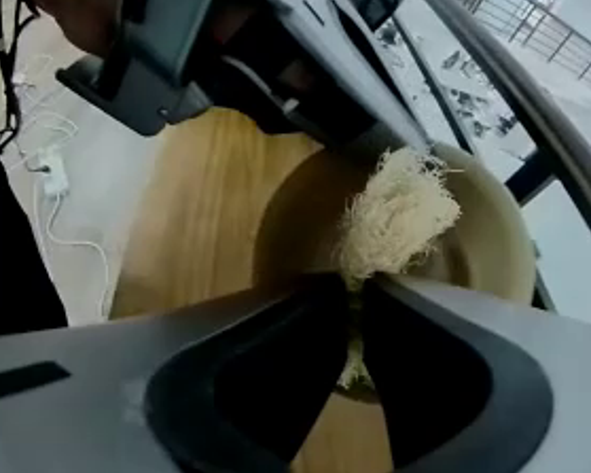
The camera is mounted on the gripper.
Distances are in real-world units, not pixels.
Measured point to point, the spot at pixel [212, 291] and the spot at pixel [541, 174] are 640 millimetres apart.
The spot at pixel [189, 264] lies at a distance from the spot at pixel [98, 266] of about 858 millimetres.
Between the spot at pixel [113, 266] and the spot at pixel [189, 264], the lens is nearest to the spot at pixel [189, 264].
The camera's distance to the spot at pixel [68, 230] comes out to 1205 millimetres.
From the lens, the spot at pixel [541, 174] is about 528 millimetres away.
The camera's distance to the spot at pixel [181, 56] comes out to 112 millimetres.
The real-world distance between the spot at pixel [68, 230] and the spot at pixel [113, 266] is approximately 263 millimetres.
The distance from the camera to the spot at pixel [212, 291] is 497 millimetres.
